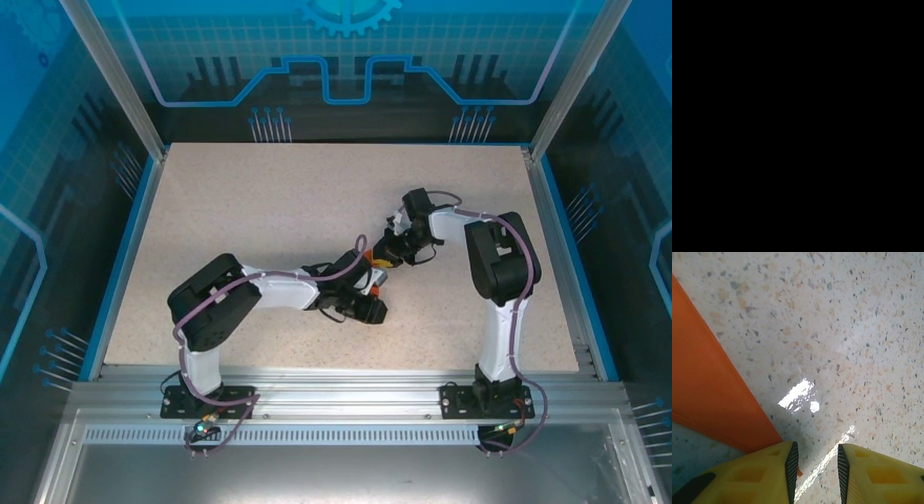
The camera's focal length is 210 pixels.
Robot, how far are your fingertips from the paper sheet near (690, 372), in centimeters? Answer: 6.1
